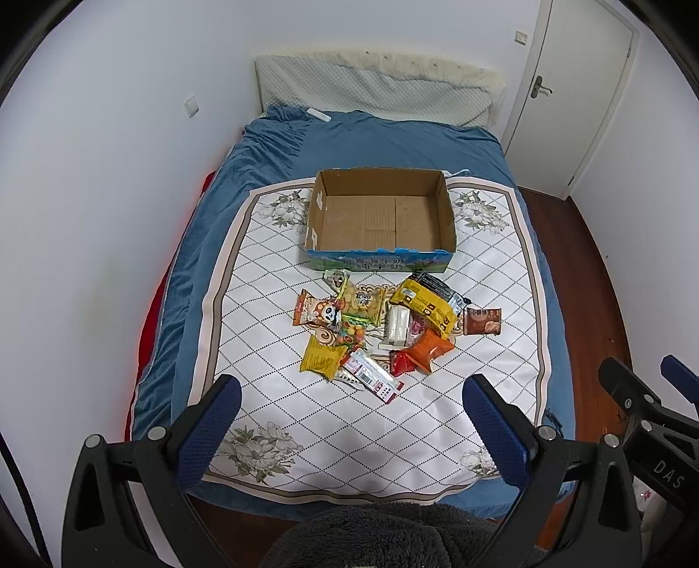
Tell me how far into the scene the surface at 269,235 sits, measured from the camera.
A) 43.0 cm
B) 66.2 cm
C) 156.3 cm
D) 101.7 cm
B) 66.2 cm
How far back from the lens is the surface at 334,80?
A) 75.6 cm
B) 118.4 cm
C) 48.3 cm
D) 30.8 cm
B) 118.4 cm
Estimate the distance that separates the surface at 269,235 and the surface at 264,452.
A) 51.8 cm
B) 34.9 cm
C) 76.8 cm
D) 113.8 cm
A) 51.8 cm
What's the range from the camera to the surface at 559,250?
A) 47.3 cm
B) 83.4 cm
C) 147.1 cm
D) 26.8 cm
C) 147.1 cm
The surface at 287,244 is how far from the camera?
A) 35.5 cm
B) 65.2 cm
B) 65.2 cm
Determine whether the surface at 264,452 is located at a distance greater than 60 cm from the camera.
A) No
B) Yes
A) No
Range to the surface at 288,132?
A) 66.8 cm
B) 36.5 cm
C) 223.9 cm
D) 122.2 cm
D) 122.2 cm
Find the depth of the surface at 356,475.
A) 43.6 cm
B) 29.0 cm
A) 43.6 cm
